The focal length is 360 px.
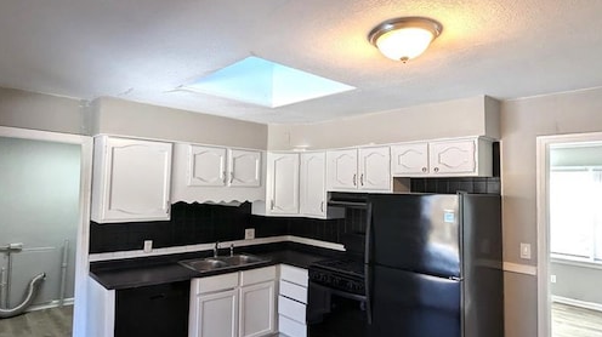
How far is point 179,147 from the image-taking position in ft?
11.2

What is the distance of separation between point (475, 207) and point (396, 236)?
60 cm

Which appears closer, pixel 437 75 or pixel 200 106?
pixel 437 75

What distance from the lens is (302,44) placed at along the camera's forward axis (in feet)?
5.97

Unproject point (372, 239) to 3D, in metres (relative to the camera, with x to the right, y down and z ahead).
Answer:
(0.57, 0.57, 2.85)

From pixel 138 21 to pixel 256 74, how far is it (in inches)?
63.8

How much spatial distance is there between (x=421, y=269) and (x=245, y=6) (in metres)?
2.08

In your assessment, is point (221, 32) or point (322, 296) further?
point (322, 296)

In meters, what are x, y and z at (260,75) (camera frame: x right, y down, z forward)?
(-0.36, -0.83, 3.20)

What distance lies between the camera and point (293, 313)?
3.60 meters

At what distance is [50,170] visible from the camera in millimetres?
4699

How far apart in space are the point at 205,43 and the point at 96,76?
1.11m

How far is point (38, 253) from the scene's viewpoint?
4.58 m

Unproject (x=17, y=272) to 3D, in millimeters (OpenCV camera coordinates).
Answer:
(-3503, 1284, 4453)

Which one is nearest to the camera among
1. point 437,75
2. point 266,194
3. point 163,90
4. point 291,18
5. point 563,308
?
point 291,18

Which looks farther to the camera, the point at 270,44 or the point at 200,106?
the point at 200,106

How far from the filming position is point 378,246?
9.25 ft

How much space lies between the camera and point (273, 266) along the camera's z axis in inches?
147

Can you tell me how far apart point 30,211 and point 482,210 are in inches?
202

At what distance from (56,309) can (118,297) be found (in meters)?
2.67

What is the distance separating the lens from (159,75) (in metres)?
2.39

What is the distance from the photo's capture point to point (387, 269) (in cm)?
274

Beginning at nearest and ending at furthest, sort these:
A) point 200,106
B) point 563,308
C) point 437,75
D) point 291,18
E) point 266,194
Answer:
point 291,18
point 437,75
point 200,106
point 266,194
point 563,308
